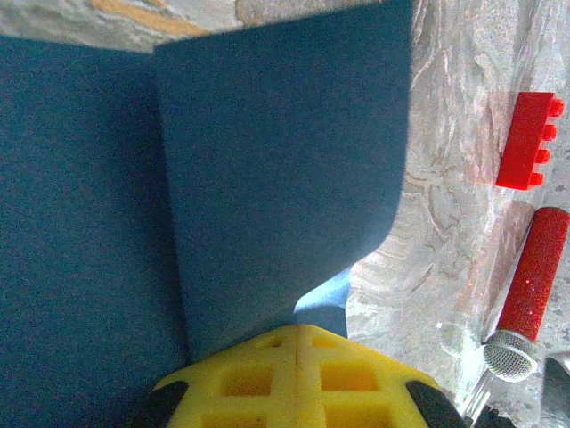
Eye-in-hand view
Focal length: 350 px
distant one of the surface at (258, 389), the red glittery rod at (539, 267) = red glittery rod at (539, 267)
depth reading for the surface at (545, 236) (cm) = 43.6
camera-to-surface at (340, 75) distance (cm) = 7.8
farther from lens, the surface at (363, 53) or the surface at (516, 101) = surface at (516, 101)
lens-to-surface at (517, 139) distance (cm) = 23.2
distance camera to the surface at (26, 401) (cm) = 4.9
